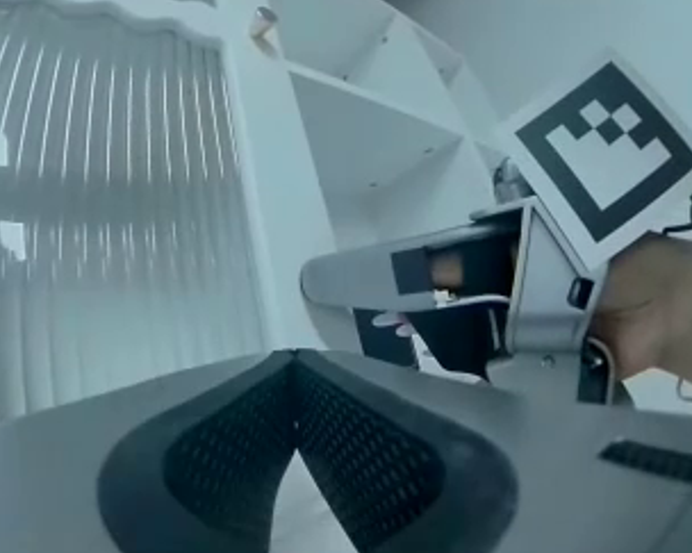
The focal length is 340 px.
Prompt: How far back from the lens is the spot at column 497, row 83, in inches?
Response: Roughly 39.7 in.

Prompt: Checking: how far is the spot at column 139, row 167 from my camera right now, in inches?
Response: Around 6.0 in.

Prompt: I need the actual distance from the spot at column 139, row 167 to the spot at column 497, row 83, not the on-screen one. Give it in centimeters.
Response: Approximately 120.8 cm.

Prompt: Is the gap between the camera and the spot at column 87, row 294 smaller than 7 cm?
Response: no

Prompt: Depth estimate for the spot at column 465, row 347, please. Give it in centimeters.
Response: About 21.2 cm from the camera.

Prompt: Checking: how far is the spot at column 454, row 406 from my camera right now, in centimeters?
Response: Approximately 8.2 cm.

